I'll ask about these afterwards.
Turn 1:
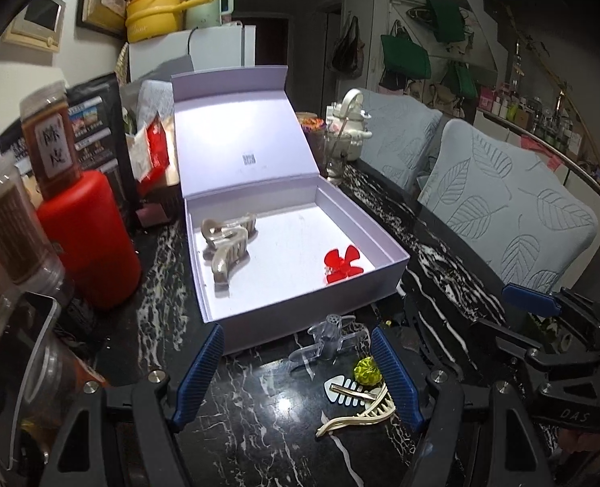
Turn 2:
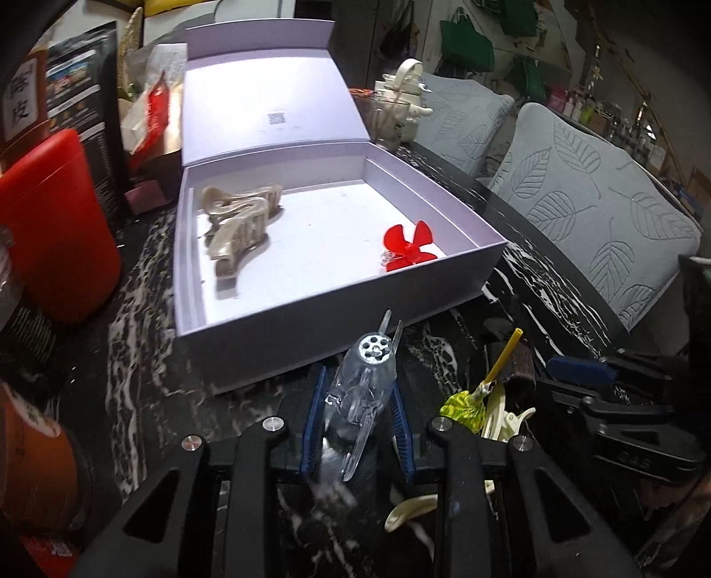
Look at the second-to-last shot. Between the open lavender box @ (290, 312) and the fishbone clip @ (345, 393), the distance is 9.0 centimeters.
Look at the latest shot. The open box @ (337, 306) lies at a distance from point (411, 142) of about 54.3 centimeters.
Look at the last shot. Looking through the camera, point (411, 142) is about 52.5 centimeters away.
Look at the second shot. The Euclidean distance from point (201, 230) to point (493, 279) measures 28.9 centimeters.
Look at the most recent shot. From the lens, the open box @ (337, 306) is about 13.7 centimeters away.
